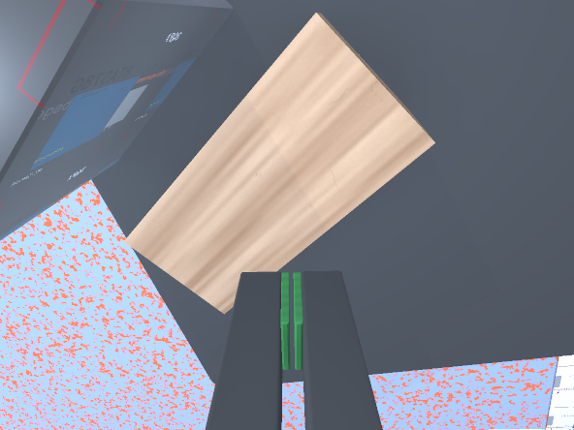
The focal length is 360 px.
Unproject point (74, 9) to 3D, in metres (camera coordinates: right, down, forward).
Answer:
(-0.037, -0.036, 0.061)

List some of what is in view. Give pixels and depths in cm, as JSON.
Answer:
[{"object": "block", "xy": [281, 168], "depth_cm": 11.9}, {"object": "box", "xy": [74, 81], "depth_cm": 7.4}]

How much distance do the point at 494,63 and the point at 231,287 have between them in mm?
138

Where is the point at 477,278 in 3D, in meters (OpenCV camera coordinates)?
(0.101, 0.034, 0.188)

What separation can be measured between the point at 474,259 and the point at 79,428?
0.350 metres

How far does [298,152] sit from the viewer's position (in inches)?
4.54

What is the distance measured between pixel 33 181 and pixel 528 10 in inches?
6.88

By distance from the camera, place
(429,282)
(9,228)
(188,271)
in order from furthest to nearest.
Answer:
(429,282) → (188,271) → (9,228)

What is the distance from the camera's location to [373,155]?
0.370ft

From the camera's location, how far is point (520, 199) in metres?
0.164

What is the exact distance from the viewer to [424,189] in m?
0.167

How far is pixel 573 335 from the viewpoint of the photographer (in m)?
0.200

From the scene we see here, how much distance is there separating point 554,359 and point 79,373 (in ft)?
1.073

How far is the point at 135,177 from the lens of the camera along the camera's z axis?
0.182 metres

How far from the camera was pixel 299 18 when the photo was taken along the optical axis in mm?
139

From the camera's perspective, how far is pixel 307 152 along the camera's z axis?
115mm

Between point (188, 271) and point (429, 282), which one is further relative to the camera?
point (429, 282)
